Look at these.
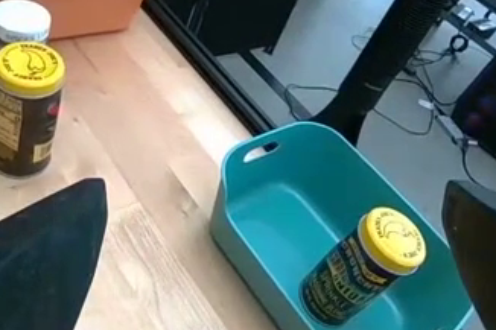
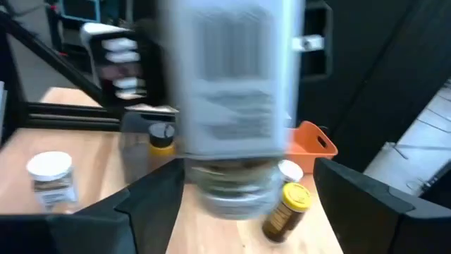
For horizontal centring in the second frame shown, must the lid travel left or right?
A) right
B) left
A) right
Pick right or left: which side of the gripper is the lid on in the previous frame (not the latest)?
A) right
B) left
B) left
